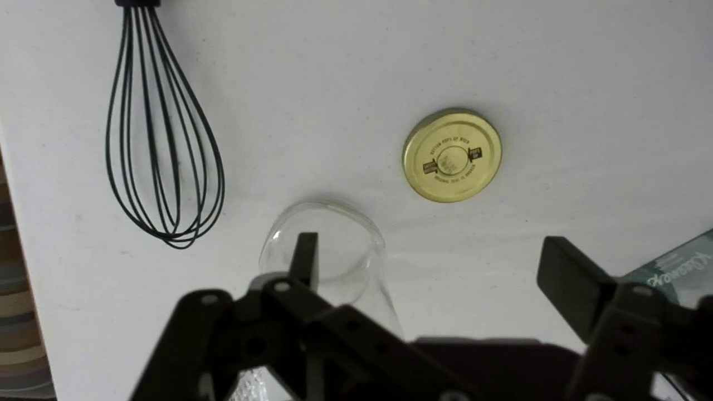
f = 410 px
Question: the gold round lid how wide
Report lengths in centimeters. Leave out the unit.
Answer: 6.6

